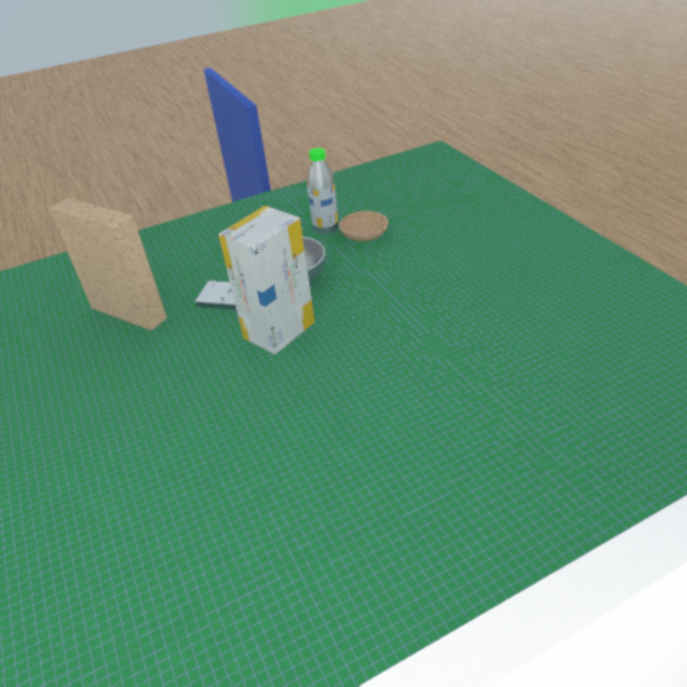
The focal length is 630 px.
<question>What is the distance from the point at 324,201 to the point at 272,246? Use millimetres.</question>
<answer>352</answer>
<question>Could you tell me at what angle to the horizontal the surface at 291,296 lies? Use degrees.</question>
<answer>90</answer>
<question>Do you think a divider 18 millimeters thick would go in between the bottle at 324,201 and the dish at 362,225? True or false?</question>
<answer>false</answer>
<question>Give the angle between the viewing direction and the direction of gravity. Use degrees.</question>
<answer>50</answer>
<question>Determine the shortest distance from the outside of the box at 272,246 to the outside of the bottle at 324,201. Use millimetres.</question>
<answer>246</answer>
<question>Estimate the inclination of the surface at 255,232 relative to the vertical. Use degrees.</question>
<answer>90</answer>
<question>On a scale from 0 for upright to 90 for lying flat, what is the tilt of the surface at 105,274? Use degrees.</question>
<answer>0</answer>
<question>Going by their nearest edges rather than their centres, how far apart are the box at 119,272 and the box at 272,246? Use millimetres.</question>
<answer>158</answer>
